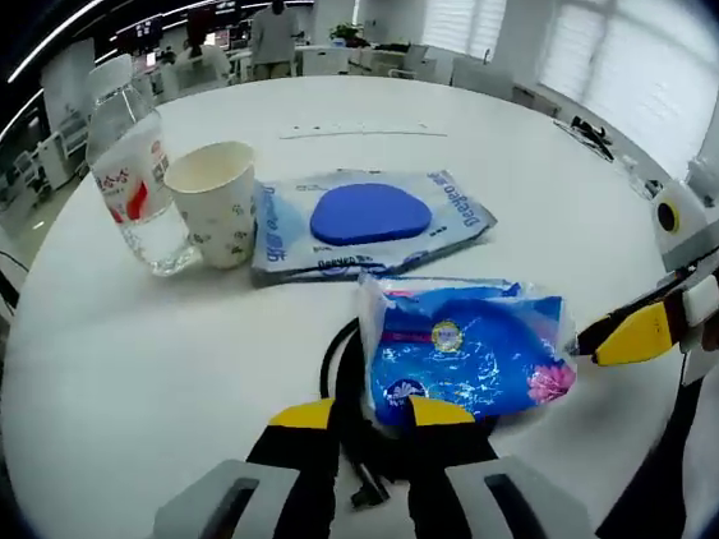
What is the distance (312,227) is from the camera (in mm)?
218

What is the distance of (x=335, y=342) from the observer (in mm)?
166

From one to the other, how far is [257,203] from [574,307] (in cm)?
31.0

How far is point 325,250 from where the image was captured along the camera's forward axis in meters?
0.206

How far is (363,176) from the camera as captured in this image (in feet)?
0.894

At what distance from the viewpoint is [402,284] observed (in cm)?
16.6

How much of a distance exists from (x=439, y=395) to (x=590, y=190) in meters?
0.607

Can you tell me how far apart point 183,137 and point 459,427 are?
570 millimetres

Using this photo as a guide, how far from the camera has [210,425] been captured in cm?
12.5

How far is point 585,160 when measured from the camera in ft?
1.957

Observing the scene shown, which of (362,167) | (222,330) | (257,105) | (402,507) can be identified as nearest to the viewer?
(402,507)

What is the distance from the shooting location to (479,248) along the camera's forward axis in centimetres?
24.1

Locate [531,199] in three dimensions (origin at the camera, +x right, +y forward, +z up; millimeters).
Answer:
(247, 324, 104)

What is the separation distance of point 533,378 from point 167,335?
248 millimetres

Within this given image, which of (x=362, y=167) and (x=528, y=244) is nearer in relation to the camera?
(x=528, y=244)

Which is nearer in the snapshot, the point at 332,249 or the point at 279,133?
the point at 332,249

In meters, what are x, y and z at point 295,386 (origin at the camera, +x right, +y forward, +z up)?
(-0.039, 0.149, -0.070)

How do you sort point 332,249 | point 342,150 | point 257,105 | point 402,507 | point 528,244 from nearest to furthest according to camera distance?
point 402,507 → point 332,249 → point 528,244 → point 342,150 → point 257,105

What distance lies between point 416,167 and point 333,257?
20.0 centimetres

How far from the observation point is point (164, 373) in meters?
0.140

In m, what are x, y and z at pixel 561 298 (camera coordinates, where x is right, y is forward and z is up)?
(0.135, 0.144, -0.018)

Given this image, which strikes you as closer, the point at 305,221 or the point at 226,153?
the point at 226,153

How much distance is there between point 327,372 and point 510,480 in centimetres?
12.3
